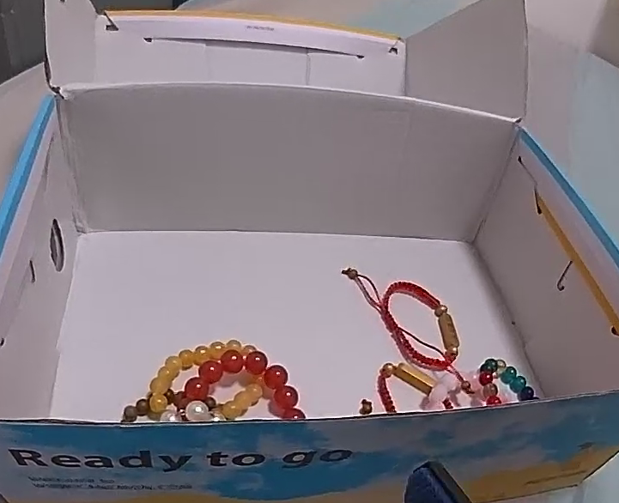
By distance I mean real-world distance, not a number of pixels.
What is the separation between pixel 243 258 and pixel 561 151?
1.787 feet

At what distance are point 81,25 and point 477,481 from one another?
0.455 metres

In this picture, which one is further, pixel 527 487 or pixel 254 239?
pixel 254 239

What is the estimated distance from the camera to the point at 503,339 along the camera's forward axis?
368 millimetres

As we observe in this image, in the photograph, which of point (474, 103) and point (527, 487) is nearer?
point (527, 487)

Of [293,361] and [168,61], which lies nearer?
[293,361]

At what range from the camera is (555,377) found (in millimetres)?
329

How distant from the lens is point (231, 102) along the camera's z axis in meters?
0.330

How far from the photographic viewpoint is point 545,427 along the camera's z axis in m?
0.204

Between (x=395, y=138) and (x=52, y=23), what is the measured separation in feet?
0.810

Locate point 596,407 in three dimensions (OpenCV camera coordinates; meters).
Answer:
(0.130, 0.061, 0.202)

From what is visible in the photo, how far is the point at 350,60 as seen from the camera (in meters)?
0.571

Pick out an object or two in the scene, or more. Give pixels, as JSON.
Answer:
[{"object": "red cord bracelet", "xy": [411, 316]}, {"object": "multicoloured bead bracelet", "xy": [497, 380]}]

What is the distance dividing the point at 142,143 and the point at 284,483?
0.237 metres

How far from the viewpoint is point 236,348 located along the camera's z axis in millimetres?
305

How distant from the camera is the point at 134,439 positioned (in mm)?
156

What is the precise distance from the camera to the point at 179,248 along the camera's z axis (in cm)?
37.4

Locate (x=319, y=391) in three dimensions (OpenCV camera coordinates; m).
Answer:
(0.007, 0.082, 0.305)
